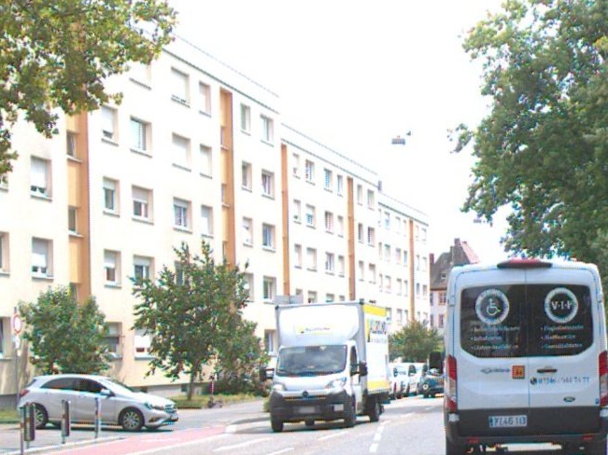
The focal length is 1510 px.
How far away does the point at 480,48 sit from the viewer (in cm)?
5355

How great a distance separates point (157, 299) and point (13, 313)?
9.00 meters

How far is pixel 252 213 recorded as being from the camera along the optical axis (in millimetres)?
80715

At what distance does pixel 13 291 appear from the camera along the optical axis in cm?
5331

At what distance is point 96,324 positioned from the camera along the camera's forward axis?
177ft

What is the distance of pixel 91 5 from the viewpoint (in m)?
29.5

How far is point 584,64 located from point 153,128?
65.9 feet

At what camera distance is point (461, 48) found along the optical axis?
178 ft

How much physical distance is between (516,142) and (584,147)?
2463 millimetres

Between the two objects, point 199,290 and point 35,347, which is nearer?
point 35,347

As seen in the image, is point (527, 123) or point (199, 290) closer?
point (527, 123)

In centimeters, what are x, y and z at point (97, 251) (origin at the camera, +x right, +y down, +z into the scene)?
(-797, 95, 6069)

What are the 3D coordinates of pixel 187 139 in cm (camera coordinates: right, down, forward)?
(-532, -384, 7178)

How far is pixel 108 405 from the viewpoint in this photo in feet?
136

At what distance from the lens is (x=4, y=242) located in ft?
175

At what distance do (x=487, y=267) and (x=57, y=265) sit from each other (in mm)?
40934

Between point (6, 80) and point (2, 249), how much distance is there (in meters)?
23.4

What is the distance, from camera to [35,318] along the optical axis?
5282 centimetres

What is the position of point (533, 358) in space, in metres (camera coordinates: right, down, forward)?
(2.63, 1.43, 17.15)

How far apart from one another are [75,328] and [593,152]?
1923 centimetres
